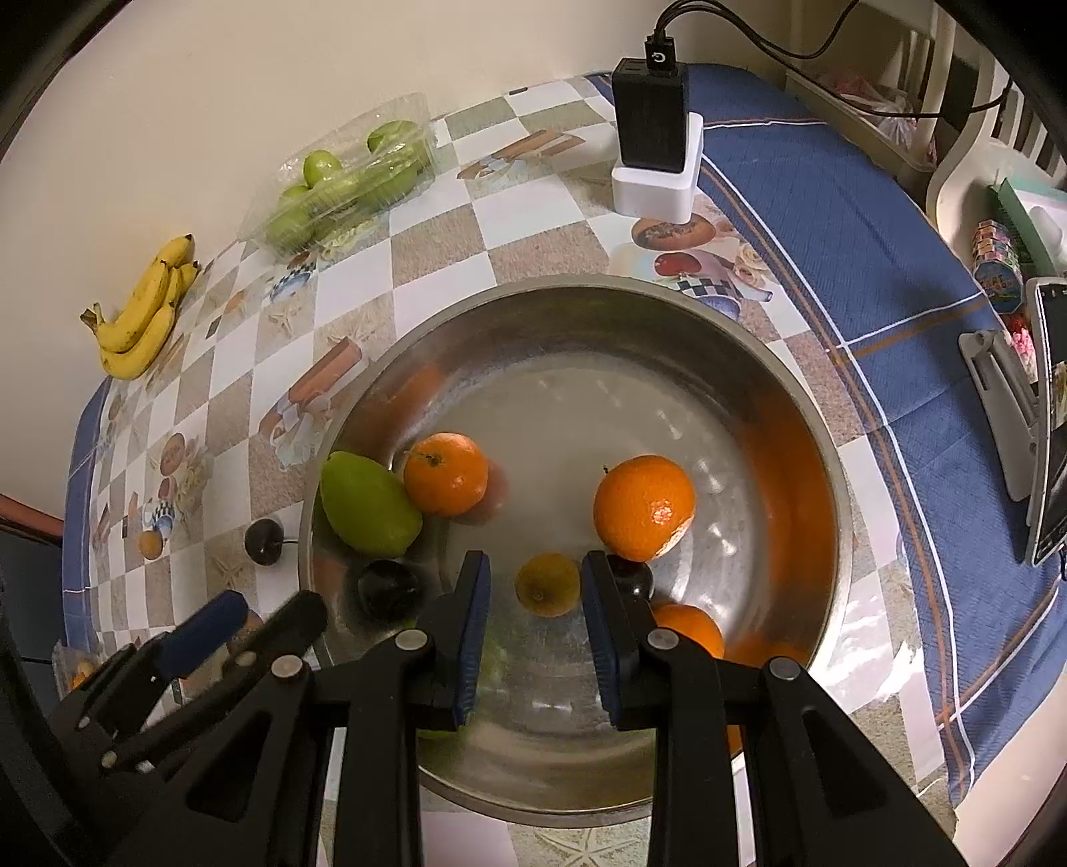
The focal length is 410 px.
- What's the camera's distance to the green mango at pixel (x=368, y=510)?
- about 159 millimeters
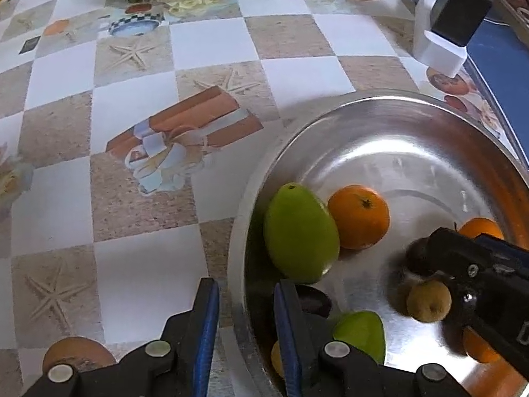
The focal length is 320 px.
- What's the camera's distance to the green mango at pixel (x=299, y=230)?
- about 147 millimeters
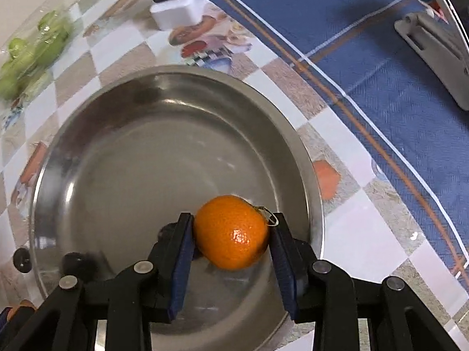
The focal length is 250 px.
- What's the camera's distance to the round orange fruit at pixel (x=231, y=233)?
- about 103 millimeters
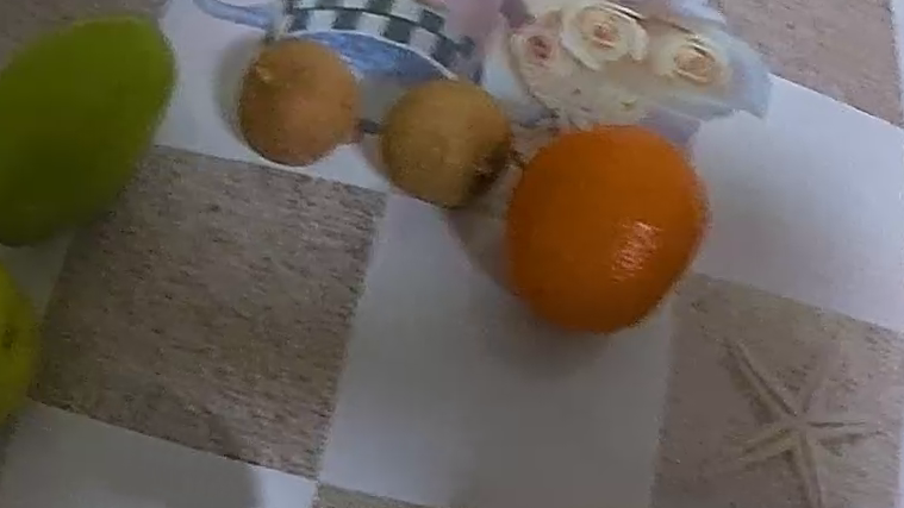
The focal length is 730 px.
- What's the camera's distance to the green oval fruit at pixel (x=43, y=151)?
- about 113 millimeters
